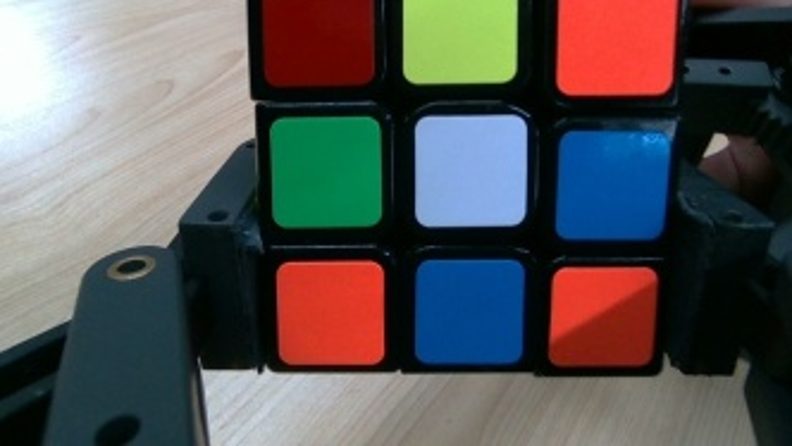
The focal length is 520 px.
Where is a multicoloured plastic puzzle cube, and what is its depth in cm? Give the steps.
Location: (466, 75)
Opposite edges: (258, 163), (676, 163)
Size in the image = 676 - 258 = 418 px
Real size ~ 6.0 cm
Distance = focal length * real size / size in the image = 520 * 6.0 / 418 = 7.5 cm
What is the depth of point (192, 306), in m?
0.071
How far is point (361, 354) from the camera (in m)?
0.079
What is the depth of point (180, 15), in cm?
33.4
